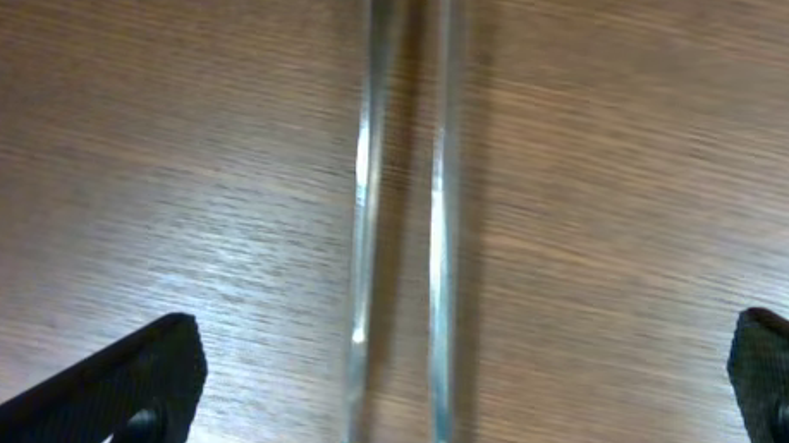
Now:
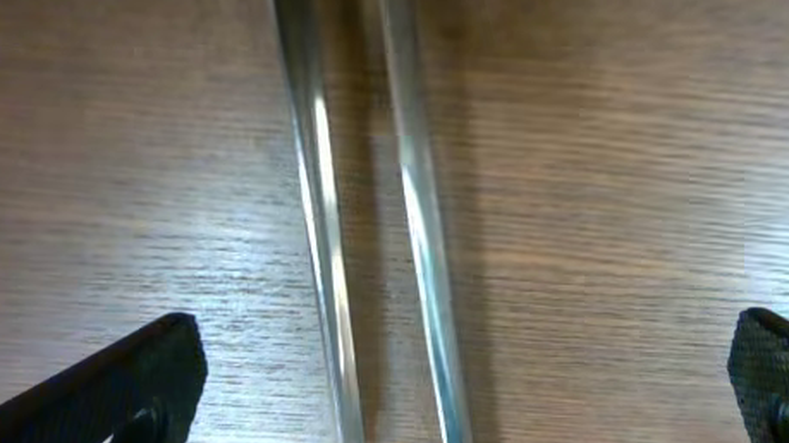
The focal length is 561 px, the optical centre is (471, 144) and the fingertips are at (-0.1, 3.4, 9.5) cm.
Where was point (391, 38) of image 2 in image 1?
[445, 70]
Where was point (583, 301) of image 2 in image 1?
[558, 285]
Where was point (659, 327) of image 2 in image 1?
[618, 316]
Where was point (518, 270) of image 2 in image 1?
[510, 252]
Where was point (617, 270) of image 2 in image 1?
[588, 263]
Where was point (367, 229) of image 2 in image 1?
[398, 202]
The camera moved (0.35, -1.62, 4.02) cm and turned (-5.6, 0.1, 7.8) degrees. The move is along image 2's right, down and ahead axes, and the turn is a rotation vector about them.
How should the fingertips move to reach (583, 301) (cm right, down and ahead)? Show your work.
In image 1: (558, 285)
Lens distortion: small
Without the rotation = (558, 285) rotated by (5.6, -0.1, -7.8) degrees = (570, 215)
Shift in y = 215 - 301 = -86 px
Pixels from centre = 215 - 144 = 71 px
Depth = (focal length * move down - pixels from centre * move ahead) / shift = (561 * (-1.62) - 71 * 4.02) / (-86) = (-908.82 - 285.42) / (-86) = -1194.24 / (-86) = 13.9 cm
Right of the camera = (x - centre x) * depth / focal length = (583 - 471) * 13.9 / 561 = 2.8 cm
Down from the camera = (y - centre y) * depth / focal length = (301 - 144) * 13.9 / 561 = 3.9 cm
From the fingertips = (right, down, depth) - fingertips = (2.8, 3.9, 13.9) - (-0.1, 3.4, 9.5) = (2.9, 0.5, 4.4) cm
Between the fingers? no
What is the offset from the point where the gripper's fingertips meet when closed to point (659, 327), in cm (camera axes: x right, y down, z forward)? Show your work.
In image 1: (618, 316)
Lens distortion: small
Without the rotation = (618, 316) rotated by (5.6, -0.1, -7.8) degrees = (631, 237)
Shift in y = 237 - 327 = -90 px
Pixels from centre = 237 - 144 = 93 px
Depth = (focal length * move down - pixels from centre * move ahead) / shift = (561 * (-1.62) - 93 * 4.02) / (-90) = (-908.82 - 373.86) / (-90) = -1282.68 / (-90) = 14.3 cm
Right of the camera = (x - centre x) * depth / focal length = (659 - 471) * 14.3 / 561 = 4.8 cm
Down from the camera = (y - centre y) * depth / focal length = (327 - 144) * 14.3 / 561 = 4.7 cm
From the fingertips = (right, down, depth) - fingertips = (4.8, 4.7, 14.3) - (-0.1, 3.4, 9.5) = (4.9, 1.3, 4.8) cm
Between the fingers? no
